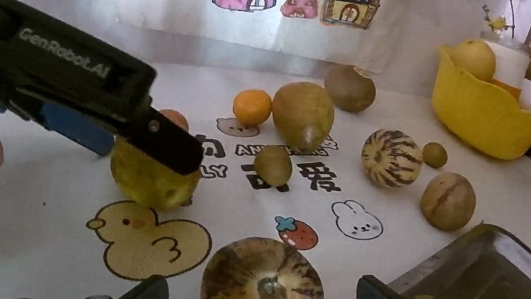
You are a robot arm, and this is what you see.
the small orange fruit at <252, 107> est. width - 3.4 centimeters
